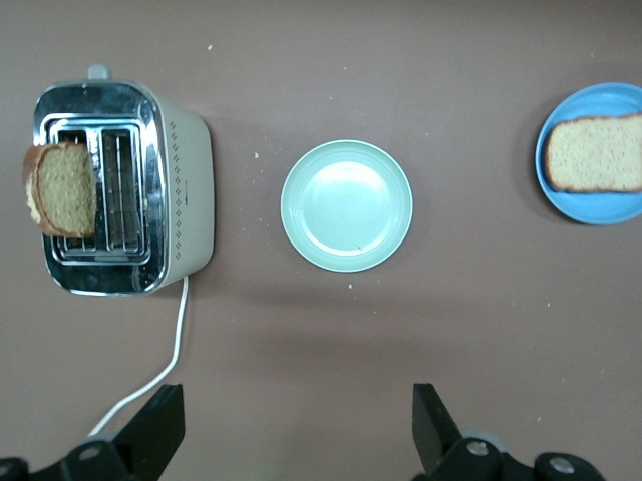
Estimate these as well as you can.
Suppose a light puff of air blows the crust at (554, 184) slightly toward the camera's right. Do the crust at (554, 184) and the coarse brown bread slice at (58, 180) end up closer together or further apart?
further apart
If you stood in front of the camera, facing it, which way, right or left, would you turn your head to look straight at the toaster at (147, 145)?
right
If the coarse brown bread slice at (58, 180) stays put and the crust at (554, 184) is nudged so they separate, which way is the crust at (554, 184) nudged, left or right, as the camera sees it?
right
